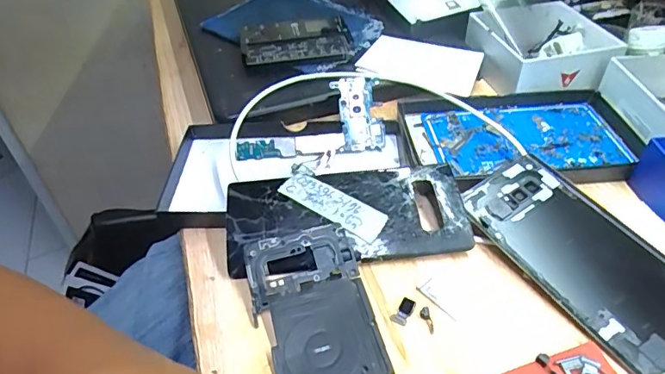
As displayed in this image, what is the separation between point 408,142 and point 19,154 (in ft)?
3.643

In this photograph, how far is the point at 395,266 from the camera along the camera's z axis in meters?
0.305

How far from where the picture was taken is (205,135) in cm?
40.9

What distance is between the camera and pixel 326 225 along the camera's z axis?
1.033 feet

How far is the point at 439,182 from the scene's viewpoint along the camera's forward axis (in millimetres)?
330

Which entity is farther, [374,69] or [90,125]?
[90,125]

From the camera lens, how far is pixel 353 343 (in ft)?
0.878

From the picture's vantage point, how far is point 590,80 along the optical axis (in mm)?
423

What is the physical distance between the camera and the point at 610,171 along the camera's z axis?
1.138ft

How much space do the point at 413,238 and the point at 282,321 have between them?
0.097m

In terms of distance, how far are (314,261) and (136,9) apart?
0.645 m

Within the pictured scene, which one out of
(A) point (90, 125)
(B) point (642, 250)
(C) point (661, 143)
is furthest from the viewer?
(A) point (90, 125)

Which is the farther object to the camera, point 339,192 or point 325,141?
point 325,141

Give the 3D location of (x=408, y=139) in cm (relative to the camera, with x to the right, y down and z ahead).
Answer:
(6.0, -3.8, 38.1)

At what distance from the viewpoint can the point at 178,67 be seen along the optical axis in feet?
1.744

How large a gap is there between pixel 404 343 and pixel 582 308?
10.4 cm

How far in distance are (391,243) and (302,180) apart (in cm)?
7.8

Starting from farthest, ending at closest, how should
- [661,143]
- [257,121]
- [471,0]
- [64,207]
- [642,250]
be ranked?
[64,207]
[471,0]
[257,121]
[661,143]
[642,250]

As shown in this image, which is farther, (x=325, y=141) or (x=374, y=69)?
(x=374, y=69)

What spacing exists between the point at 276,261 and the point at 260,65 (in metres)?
0.211

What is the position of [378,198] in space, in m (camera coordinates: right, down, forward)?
(0.031, 0.008, 0.327)

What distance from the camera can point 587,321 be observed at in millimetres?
272

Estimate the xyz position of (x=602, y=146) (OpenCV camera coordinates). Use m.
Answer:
(0.210, -0.032, 0.377)
